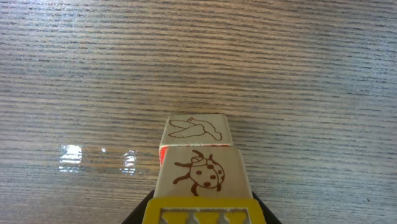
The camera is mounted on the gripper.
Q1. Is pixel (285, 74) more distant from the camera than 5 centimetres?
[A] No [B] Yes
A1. B

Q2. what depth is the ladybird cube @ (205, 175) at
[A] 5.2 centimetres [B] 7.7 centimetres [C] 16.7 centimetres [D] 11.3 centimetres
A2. B

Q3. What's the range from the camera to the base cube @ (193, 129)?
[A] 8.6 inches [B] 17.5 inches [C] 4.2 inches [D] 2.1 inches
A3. C

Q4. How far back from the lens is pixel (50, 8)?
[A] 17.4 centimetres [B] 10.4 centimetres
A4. B

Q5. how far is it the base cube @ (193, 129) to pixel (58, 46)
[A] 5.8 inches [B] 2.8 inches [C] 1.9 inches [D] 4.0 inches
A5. B

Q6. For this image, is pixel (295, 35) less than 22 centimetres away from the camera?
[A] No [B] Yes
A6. B

